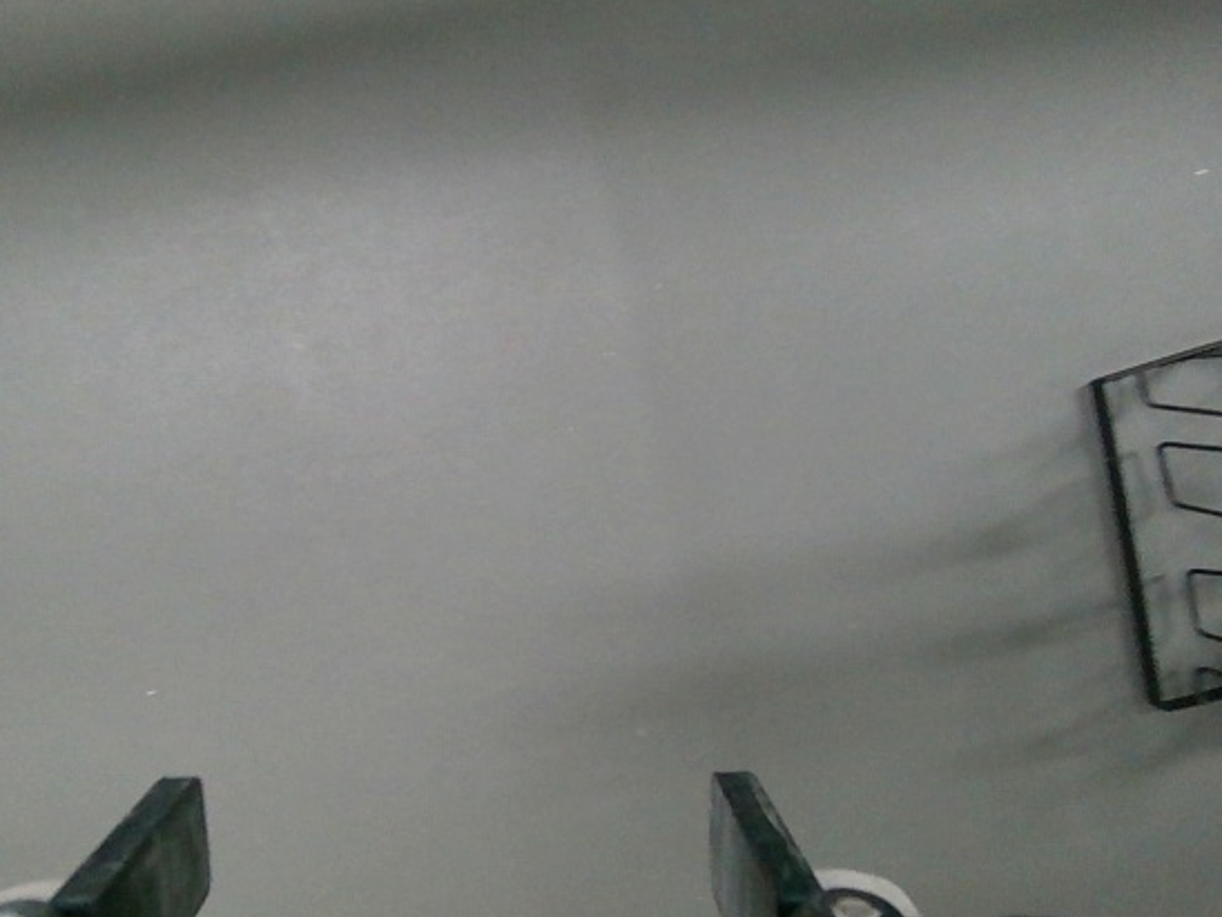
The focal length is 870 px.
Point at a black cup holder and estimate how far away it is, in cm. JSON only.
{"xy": [1167, 541], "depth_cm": 56.3}
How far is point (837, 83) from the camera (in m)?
0.534
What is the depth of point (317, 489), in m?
0.563
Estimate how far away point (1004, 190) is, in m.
0.540
